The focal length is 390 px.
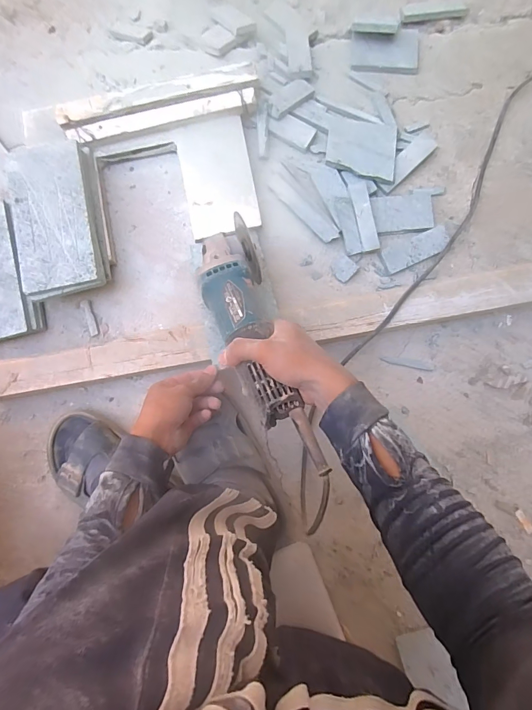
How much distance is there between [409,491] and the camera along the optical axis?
31.0 centimetres

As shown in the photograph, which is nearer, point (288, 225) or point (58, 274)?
point (58, 274)

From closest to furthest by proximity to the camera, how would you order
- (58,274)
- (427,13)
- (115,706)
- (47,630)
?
(115,706) < (47,630) < (58,274) < (427,13)

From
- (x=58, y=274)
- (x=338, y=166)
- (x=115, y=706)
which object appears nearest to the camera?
(x=115, y=706)

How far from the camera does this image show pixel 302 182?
0.577 meters

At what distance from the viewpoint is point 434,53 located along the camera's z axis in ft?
1.987

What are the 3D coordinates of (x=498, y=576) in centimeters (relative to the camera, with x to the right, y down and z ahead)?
(16.1, 15.3, 26.8)

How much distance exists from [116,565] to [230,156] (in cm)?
54.3

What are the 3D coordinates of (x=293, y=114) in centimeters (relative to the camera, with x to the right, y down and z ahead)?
(4.1, -36.2, 58.4)

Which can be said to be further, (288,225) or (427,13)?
(427,13)

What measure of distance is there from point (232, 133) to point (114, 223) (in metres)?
0.220

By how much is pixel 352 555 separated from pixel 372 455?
283mm

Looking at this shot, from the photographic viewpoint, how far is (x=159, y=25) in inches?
25.72

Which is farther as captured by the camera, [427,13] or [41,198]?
[427,13]

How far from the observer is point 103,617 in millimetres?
162

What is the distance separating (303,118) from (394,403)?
1.451 feet

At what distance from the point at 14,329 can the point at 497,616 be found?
61.4cm

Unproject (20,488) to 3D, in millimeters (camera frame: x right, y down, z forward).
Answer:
(-351, 191, 553)

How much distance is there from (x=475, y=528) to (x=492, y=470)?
292 millimetres

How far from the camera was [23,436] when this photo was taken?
1.828ft

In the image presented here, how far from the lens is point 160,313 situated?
572 mm

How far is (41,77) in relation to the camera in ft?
2.054

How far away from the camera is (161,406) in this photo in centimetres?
42.0
